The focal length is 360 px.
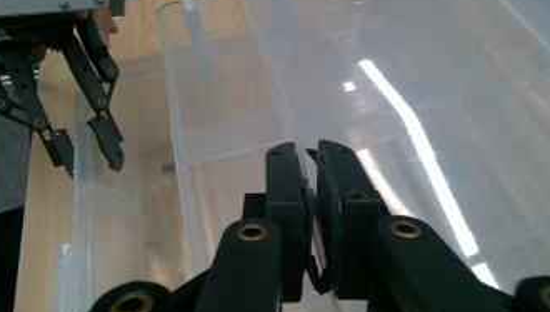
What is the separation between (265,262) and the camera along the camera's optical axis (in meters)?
0.061

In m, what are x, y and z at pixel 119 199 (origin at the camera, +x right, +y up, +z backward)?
(-0.101, -0.028, -0.234)

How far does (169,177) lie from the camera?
1.085ft

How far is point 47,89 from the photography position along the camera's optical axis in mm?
395

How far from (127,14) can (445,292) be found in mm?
501

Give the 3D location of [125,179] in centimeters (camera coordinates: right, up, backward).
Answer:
(-13.6, -2.1, -33.2)

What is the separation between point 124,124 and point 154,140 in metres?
0.040

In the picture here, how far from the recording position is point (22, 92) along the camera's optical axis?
0.217 meters

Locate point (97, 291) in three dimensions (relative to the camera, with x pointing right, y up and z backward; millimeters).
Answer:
(-100, -76, -204)

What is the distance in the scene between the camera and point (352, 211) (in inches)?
2.93

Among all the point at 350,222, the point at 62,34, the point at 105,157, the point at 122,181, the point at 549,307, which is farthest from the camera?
the point at 122,181

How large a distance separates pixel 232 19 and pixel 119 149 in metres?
0.261

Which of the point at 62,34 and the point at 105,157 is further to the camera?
the point at 105,157

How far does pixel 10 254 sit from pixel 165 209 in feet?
0.575

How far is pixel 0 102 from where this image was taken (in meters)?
0.215

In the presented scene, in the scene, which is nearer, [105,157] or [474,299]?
[474,299]

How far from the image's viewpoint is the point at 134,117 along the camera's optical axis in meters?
0.369

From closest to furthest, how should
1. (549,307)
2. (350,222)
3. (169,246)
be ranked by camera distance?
(549,307), (350,222), (169,246)

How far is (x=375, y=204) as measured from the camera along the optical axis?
7.5 cm

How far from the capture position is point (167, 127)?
0.362 meters

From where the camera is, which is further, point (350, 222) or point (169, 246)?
point (169, 246)

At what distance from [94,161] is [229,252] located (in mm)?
209
